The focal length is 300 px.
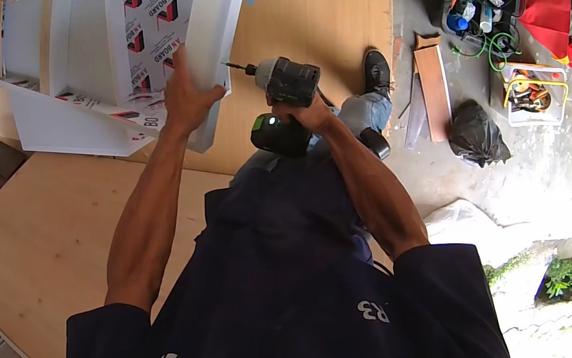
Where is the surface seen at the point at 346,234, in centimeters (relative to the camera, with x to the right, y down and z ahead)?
(8.3, 7.5, 39.6)

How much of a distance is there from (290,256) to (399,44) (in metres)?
1.057

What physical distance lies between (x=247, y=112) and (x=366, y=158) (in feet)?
2.836

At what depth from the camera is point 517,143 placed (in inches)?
43.07

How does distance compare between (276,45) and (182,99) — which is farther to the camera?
(276,45)

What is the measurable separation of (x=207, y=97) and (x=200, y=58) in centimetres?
6.9

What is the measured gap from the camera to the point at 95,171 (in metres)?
1.466

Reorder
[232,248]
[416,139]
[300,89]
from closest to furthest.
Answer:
[232,248]
[300,89]
[416,139]

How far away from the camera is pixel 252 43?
3.756 ft

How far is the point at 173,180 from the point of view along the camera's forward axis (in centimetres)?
40.4

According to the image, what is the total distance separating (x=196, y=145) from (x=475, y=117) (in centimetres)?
110.2

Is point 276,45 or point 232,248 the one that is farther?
point 276,45

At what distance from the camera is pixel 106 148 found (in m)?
0.637

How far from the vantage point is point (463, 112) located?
42.94 inches

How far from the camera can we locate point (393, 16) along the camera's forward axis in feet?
3.224

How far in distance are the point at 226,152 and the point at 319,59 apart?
2.169 ft

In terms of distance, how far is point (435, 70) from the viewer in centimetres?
105.5

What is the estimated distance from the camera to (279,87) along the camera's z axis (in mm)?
437

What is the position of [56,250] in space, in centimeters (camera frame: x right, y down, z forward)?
(-105.6, 35.5, 104.1)

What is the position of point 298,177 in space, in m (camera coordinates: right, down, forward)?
(0.020, -0.002, 0.494)

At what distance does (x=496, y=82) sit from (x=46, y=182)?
240.1cm

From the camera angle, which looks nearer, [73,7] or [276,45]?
[73,7]

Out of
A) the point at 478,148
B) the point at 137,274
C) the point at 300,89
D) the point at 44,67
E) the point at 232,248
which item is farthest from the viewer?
the point at 478,148
